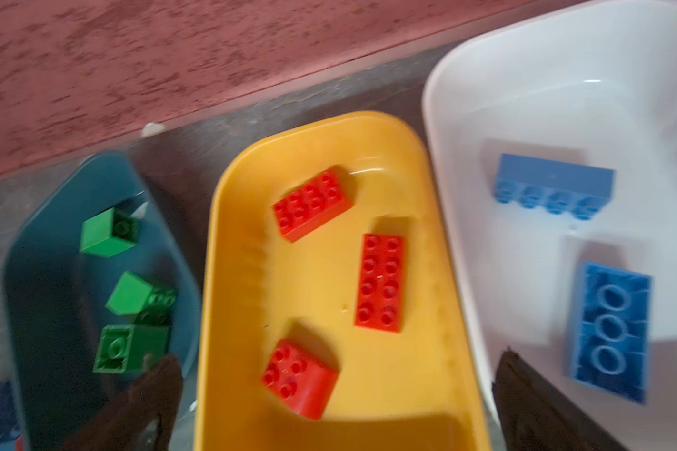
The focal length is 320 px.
Input: Would it be wrong to say the part of the white tub located at [622, 87] is in the right half of the picture? Answer in JSON.
Output: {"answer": "no"}
Input: To centre the white tub located at [622, 87] in the photo, should the white tub located at [622, 87] be slid right or left, as seen from the camera? Answer in JSON.
Output: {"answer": "left"}
